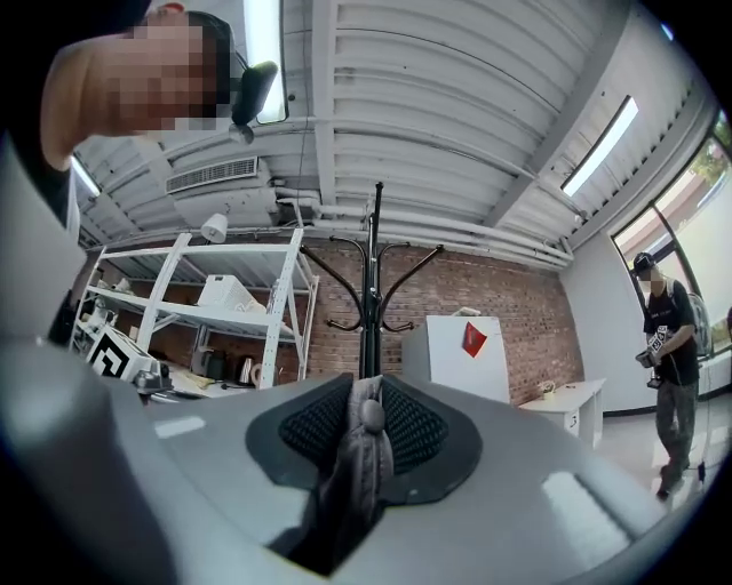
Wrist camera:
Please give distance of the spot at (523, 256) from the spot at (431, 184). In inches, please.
66.0

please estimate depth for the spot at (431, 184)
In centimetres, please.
153.5

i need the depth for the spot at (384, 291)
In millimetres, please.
1609

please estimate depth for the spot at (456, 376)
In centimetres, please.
76.4

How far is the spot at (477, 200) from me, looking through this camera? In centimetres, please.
163.8

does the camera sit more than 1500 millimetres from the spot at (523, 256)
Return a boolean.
True

